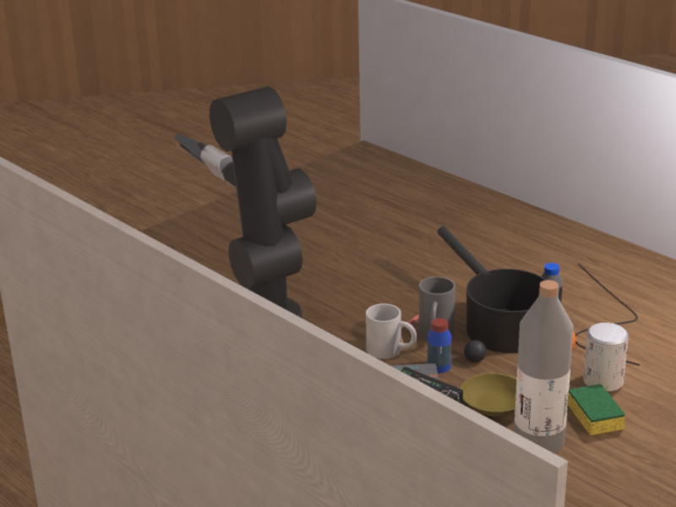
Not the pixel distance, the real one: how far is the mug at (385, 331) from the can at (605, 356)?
1.4 feet
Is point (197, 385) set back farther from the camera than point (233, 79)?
No
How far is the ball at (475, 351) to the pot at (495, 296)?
0.7 feet
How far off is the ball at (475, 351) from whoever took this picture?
7.8 feet
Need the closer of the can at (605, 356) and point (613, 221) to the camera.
The can at (605, 356)
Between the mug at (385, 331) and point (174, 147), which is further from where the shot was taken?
Point (174, 147)
